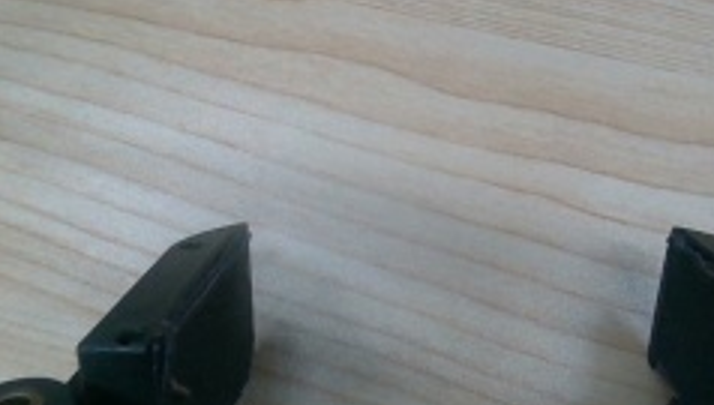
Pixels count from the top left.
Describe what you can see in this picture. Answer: Two dark gripper fingers are spread apart in front of a bare, pale surface with a wavy wood grain.
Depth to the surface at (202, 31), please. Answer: I'd estimate 16.3 cm.
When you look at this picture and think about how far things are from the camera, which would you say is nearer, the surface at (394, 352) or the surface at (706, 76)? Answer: That would be the surface at (394, 352).
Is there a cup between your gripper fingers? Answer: No, there is no cup between my gripper fingers.
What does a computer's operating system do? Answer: It manages the computer's hardware and lets other programs run on it.
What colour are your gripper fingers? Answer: Black or very dark
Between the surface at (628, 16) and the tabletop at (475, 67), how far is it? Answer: I'd say 4.2 cm.
